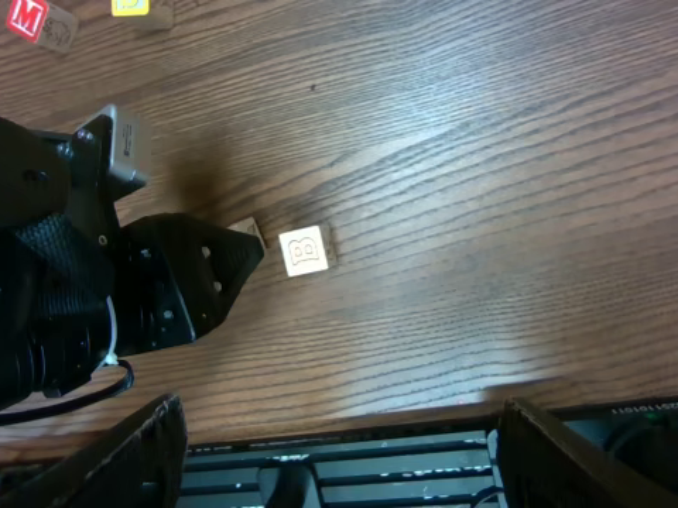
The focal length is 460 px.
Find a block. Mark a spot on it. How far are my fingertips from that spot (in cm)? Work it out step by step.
Where the fingertips would meet: at (338, 420), depth ≈ 9.5 cm
Block: at (307, 249), depth ≈ 31.1 cm
Forward = object depth − fingertip depth = 31.1 − 9.5 = 21.6 cm
Right of the fingertips ≈ -2.1 cm
Down from the fingertips ≈ -3.7 cm
Distance = √(forward² + right² + down²) = √(21.6² + (-2.1)² + (-3.7)²) = 22.0 cm
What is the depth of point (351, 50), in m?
0.316
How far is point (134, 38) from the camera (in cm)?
35.3
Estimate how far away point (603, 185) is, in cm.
29.0
